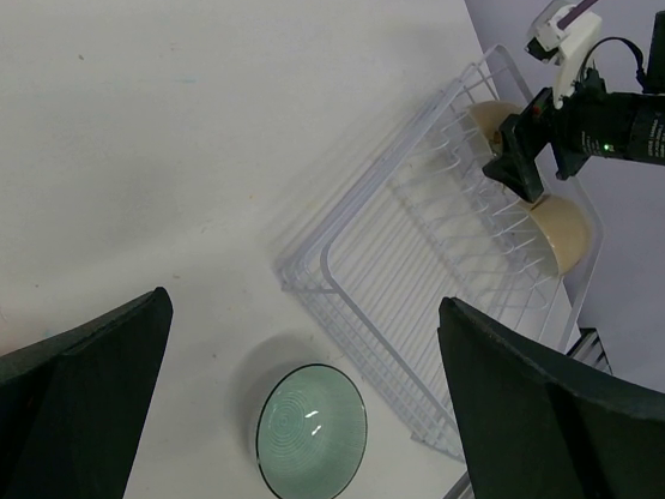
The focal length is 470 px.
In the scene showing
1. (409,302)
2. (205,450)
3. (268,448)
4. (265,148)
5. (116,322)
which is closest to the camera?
(116,322)

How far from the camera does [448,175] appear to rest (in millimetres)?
642

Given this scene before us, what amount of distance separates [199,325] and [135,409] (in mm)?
283

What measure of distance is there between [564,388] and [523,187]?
443 millimetres

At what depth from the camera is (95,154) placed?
0.37 m

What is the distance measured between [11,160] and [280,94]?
0.26 metres

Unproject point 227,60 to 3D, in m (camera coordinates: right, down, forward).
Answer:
(-0.103, -0.185, 0.455)

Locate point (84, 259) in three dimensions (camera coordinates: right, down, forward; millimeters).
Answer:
(-189, 8, 351)

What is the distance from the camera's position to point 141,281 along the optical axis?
1.230 feet

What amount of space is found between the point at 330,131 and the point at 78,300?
1.018 ft

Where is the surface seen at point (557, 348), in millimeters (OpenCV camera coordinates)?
(352, 155, 737)

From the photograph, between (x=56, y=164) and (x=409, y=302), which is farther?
(x=409, y=302)

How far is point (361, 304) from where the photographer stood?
0.51 meters

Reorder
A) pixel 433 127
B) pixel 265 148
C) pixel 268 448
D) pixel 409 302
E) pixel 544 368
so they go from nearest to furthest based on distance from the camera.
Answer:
pixel 544 368 → pixel 268 448 → pixel 265 148 → pixel 409 302 → pixel 433 127

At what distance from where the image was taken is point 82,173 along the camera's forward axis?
0.36m

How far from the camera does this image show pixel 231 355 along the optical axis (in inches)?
16.24

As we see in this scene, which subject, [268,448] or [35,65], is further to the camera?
[268,448]

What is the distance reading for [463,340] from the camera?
12.5 cm

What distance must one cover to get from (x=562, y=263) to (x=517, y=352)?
1.747 feet

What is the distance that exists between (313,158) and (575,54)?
0.26 m

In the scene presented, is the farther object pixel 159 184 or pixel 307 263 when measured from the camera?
pixel 307 263

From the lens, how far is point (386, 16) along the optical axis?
2.013ft

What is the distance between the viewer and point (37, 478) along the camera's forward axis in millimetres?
81
